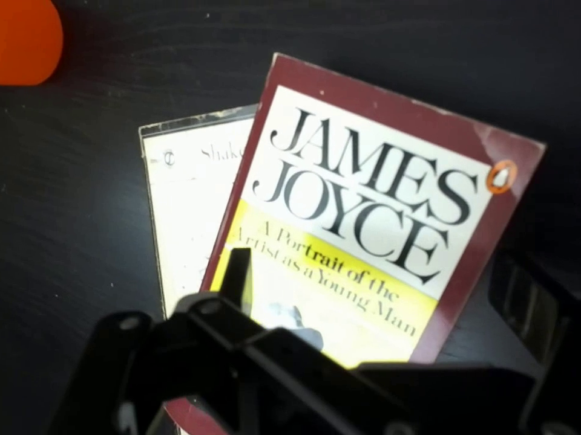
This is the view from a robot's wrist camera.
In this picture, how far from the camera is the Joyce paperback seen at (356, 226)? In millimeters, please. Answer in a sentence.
The camera is separated from the Joyce paperback seen at (356, 226) by 167mm.
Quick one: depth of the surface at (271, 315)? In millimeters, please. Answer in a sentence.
The surface at (271, 315) sits 191mm from the camera.
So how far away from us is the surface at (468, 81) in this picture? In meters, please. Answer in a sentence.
Relative to the camera, the surface at (468, 81) sits at a depth of 0.18m.
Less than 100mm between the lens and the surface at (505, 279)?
no
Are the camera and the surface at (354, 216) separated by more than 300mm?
no
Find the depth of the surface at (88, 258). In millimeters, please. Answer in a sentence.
From the lens, the surface at (88, 258) is about 286mm away.
